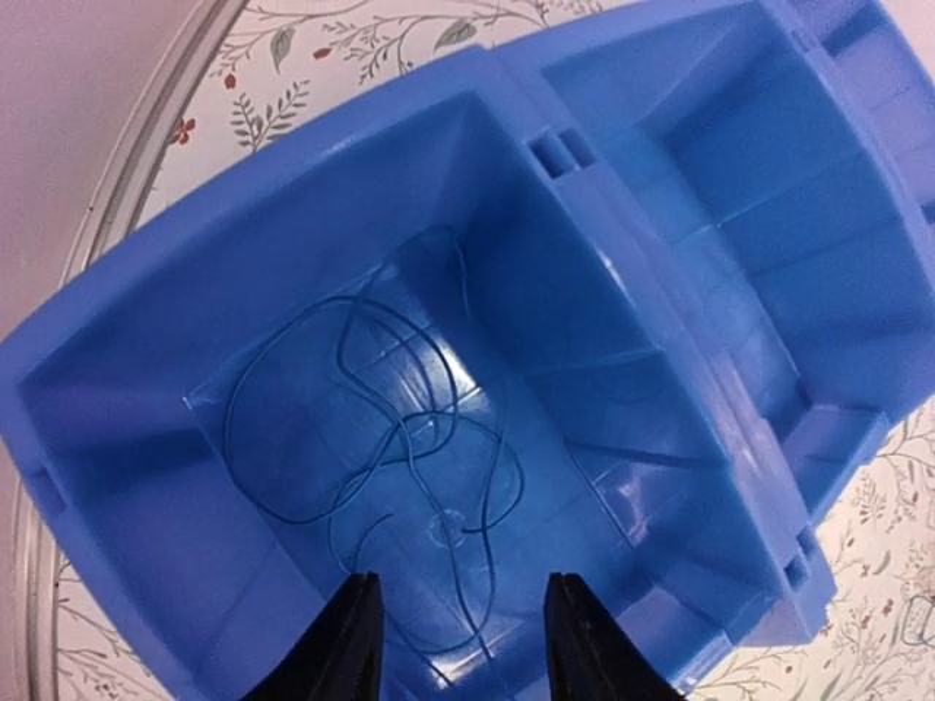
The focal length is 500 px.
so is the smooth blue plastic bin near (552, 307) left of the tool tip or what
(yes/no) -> No.
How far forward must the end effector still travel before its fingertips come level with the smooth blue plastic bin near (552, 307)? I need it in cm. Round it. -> 8 centimeters.
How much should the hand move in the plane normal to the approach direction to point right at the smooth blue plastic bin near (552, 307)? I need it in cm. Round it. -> 3 centimeters right, then 3 centimeters up.
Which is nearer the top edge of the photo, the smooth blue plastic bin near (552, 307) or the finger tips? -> The smooth blue plastic bin near (552, 307).
